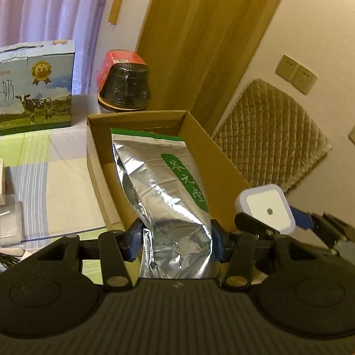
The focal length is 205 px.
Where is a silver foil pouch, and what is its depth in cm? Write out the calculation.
Pixel: (165, 191)
Opposite edges: (134, 209), (204, 194)
Apparent size = sqrt((204 - 134)^2 + (209 - 194)^2) = 72 px
Physical size: about 5.1 cm
Depth = focal length * physical size / apparent size = 205 * 5.1 / 72 = 14.5 cm
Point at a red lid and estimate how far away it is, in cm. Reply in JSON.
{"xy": [130, 57], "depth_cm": 43.0}
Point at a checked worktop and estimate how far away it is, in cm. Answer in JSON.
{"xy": [53, 174], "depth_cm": 36.3}
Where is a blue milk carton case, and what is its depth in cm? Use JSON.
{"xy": [21, 89], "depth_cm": 31.5}
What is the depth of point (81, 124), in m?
0.484
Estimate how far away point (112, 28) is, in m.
0.735
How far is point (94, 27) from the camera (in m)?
0.948
